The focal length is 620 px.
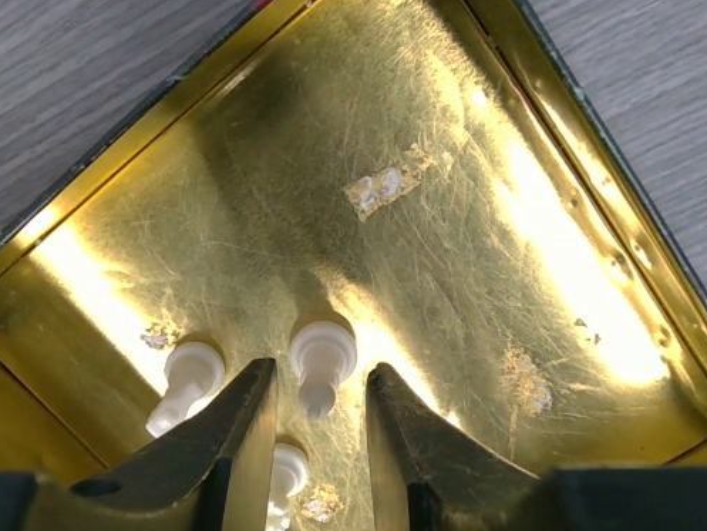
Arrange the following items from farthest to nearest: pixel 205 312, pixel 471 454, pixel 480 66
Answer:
1. pixel 205 312
2. pixel 480 66
3. pixel 471 454

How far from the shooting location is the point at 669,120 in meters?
0.17

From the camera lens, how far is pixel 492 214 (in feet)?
0.56

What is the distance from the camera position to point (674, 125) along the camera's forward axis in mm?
166

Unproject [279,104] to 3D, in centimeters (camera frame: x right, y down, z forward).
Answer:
(-1.9, -4.2, 16.2)

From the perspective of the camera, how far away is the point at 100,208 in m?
0.17

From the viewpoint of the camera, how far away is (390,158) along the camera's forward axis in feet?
0.54

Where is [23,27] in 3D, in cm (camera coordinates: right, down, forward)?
(-8.7, -6.3, 16.2)

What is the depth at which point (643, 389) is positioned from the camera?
0.18m

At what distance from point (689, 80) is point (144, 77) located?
0.465ft

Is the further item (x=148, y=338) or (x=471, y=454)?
(x=148, y=338)

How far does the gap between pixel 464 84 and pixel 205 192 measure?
7.4cm

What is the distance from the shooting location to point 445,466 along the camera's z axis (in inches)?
3.17

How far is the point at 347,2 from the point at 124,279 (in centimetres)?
9.8

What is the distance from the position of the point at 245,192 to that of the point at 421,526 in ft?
0.41

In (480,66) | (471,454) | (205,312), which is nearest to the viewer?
(471,454)

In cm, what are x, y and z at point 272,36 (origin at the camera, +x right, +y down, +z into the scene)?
(-2.1, -5.7, 15.7)

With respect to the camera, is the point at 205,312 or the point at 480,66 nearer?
the point at 480,66

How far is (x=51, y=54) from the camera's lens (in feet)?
0.54

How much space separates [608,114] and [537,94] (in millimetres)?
22

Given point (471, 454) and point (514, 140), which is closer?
point (471, 454)

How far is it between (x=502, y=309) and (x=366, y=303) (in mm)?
39

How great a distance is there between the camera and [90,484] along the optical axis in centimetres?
7.2
